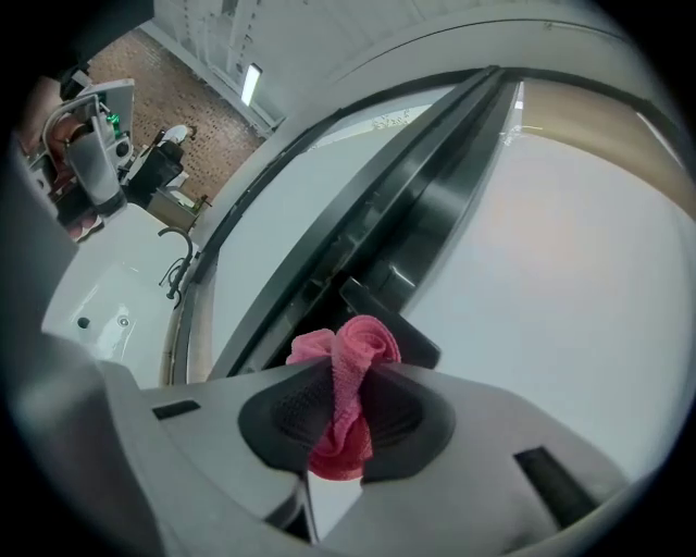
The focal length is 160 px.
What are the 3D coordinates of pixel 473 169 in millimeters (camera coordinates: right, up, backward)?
(195, 169, -198)

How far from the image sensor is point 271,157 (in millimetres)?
1878

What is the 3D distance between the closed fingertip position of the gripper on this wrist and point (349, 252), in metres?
0.123

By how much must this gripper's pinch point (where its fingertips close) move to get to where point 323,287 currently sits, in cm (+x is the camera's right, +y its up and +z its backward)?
(-2.6, 3.8, -8.8)

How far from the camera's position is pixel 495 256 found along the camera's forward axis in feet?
0.511

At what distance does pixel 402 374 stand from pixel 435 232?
6.96 inches

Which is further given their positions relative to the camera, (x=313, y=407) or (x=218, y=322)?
(x=218, y=322)

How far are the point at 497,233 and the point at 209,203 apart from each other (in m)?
2.245

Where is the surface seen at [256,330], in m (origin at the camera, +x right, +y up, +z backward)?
(-0.131, -0.076, -0.203)

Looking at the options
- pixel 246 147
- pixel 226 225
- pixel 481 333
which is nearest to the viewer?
pixel 481 333

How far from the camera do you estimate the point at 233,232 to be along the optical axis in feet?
4.001

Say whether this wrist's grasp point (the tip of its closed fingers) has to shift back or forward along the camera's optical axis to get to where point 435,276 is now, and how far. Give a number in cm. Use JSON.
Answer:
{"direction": "forward", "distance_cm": 7.7}

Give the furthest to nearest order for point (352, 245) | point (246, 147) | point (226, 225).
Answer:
point (246, 147) > point (226, 225) > point (352, 245)

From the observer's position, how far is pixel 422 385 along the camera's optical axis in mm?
63

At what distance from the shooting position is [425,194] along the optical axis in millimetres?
221

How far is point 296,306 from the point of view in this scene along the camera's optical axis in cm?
20.2

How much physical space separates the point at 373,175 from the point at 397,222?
84 millimetres

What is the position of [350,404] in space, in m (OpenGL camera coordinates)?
(0.000, -0.089, -0.097)

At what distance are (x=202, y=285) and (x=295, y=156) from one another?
59.14 inches

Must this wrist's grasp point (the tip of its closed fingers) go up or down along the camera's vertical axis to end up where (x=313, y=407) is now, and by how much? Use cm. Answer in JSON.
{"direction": "down", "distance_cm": 2.3}

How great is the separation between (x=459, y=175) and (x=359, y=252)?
205 mm

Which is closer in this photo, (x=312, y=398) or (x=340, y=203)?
(x=312, y=398)

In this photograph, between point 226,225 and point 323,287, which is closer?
point 323,287

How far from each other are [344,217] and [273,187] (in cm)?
119.0

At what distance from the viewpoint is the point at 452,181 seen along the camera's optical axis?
208 millimetres

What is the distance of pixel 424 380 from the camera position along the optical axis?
0.068 meters

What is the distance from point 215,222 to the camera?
1812 millimetres
